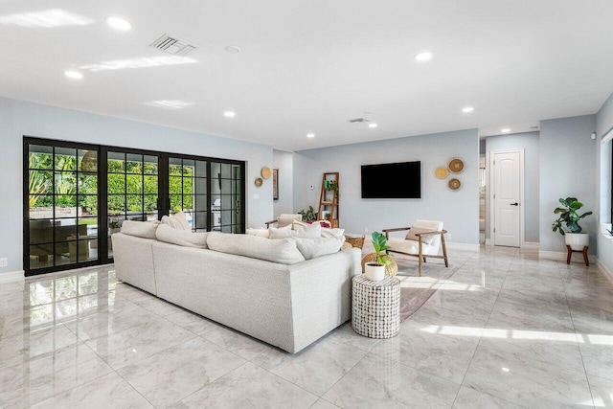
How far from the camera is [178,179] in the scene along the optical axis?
20.3 feet

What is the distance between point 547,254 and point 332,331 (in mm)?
5153

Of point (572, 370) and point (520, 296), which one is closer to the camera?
point (572, 370)

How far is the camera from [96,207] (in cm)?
510

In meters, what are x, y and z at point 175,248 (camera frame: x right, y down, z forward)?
(-1.31, 0.44, 3.09)

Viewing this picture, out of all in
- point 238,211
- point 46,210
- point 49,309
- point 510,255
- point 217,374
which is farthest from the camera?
point 238,211

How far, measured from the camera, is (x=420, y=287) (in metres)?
3.86

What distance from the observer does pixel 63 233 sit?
4.78 meters

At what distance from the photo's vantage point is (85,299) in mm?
3428

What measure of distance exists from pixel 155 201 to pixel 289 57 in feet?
13.4

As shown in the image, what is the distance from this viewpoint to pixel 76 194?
4879 mm

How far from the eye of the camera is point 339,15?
91.5 inches

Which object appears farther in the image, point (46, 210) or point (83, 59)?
point (46, 210)

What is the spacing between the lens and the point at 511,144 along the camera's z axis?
22.6ft

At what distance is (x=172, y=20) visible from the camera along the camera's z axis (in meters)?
2.38

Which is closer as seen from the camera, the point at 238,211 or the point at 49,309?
the point at 49,309

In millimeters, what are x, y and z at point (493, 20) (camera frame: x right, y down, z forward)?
(1457, -1430, 2393)

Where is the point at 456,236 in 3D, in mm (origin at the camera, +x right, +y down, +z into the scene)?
(3217, 678, 6602)

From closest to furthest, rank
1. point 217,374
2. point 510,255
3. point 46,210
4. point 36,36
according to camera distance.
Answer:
1. point 217,374
2. point 36,36
3. point 46,210
4. point 510,255

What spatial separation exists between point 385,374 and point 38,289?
4.24 metres

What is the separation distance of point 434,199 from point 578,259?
263 cm

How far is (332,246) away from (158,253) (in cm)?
194

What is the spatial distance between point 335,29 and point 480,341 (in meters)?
2.75
